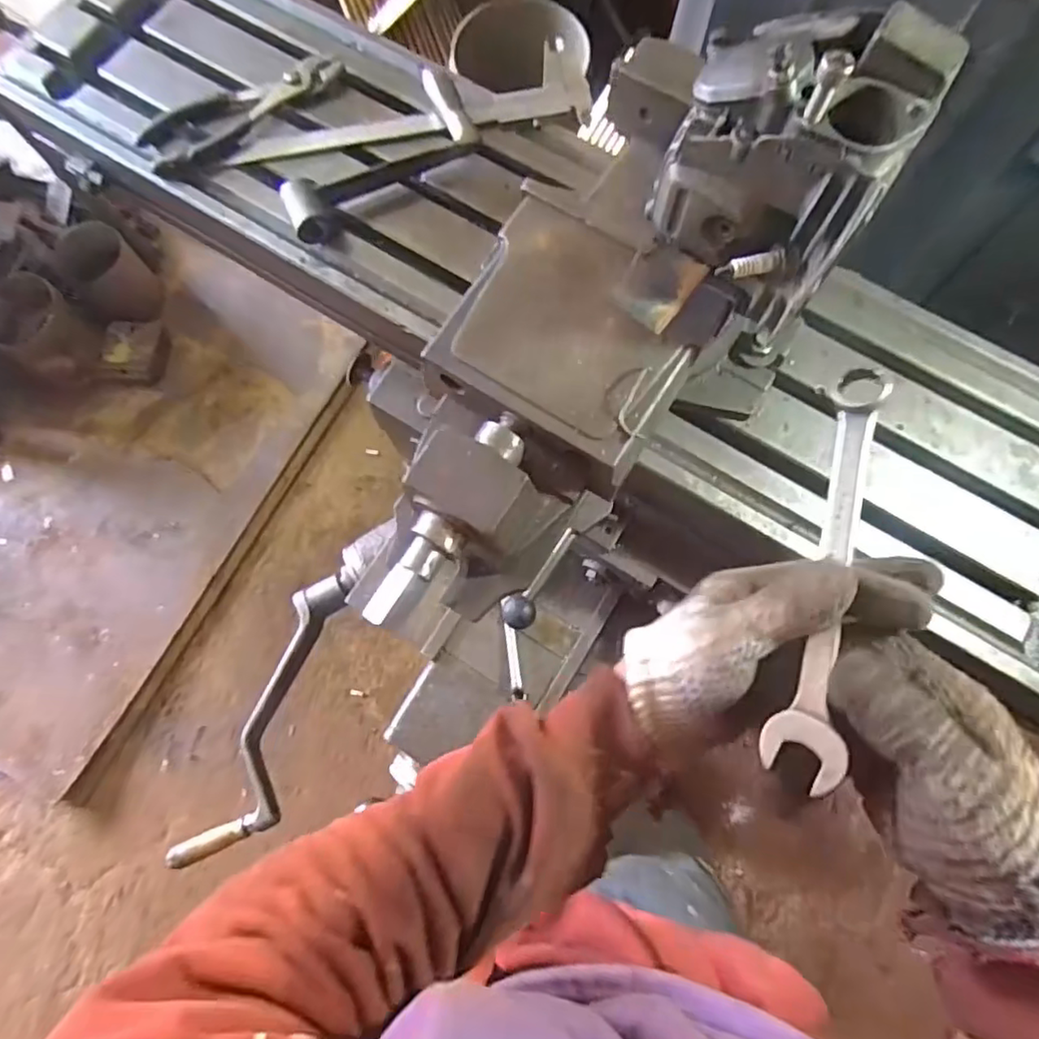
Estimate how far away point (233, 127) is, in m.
0.57
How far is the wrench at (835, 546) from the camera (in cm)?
31.7
